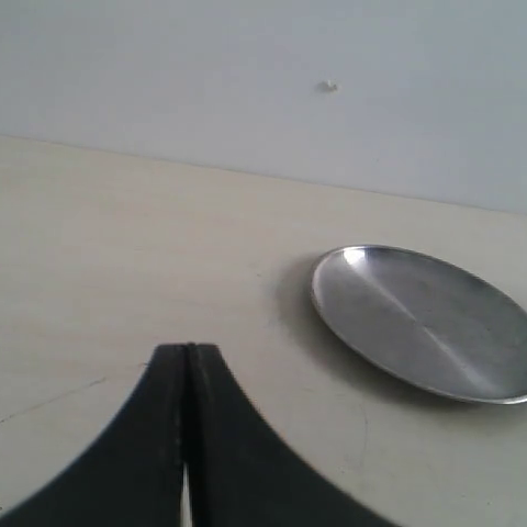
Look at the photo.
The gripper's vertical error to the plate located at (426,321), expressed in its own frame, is 16.5 centimetres down.
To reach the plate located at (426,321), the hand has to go right.
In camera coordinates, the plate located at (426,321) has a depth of 48.1 centimetres.
